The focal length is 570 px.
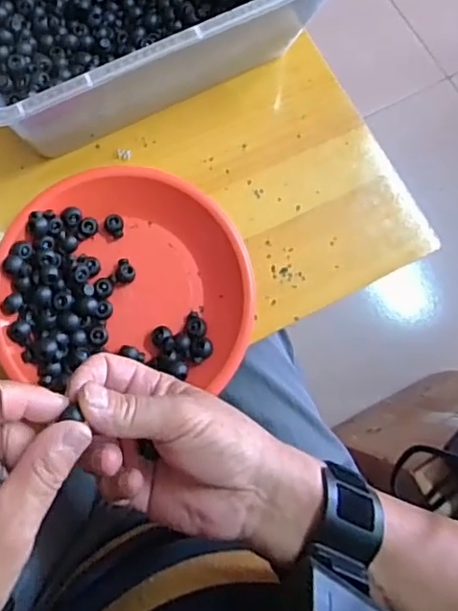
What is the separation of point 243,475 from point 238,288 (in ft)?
0.480

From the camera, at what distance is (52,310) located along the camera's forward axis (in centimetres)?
41.8

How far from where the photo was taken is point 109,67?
32.1cm

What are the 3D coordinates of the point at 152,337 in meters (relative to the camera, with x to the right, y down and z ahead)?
(-0.060, 0.022, 0.440)

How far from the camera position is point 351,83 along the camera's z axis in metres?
1.045

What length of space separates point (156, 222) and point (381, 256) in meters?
0.184

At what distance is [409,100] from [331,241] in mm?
669

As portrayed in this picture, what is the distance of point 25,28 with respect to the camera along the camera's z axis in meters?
0.419

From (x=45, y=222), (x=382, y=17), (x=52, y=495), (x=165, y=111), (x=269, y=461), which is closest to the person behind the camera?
(x=52, y=495)

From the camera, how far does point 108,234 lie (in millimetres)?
449

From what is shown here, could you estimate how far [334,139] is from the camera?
0.488 meters

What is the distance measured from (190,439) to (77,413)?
0.207 ft

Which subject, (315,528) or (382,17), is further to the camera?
(382,17)

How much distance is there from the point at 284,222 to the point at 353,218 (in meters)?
0.057

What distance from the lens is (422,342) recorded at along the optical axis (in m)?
1.047

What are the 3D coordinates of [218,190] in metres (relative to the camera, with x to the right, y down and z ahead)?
(-0.009, -0.097, 0.469)

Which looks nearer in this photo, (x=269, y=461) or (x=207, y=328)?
(x=269, y=461)

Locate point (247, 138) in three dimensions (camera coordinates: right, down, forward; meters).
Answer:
(0.016, -0.144, 0.476)

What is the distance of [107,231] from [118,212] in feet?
0.069

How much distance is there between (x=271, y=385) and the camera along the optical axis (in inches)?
19.94

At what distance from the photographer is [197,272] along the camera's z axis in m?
0.457

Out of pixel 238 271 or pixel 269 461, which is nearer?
pixel 269 461

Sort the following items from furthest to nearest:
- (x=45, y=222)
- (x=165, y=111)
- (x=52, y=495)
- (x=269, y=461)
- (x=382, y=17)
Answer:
(x=382, y=17)
(x=165, y=111)
(x=45, y=222)
(x=269, y=461)
(x=52, y=495)
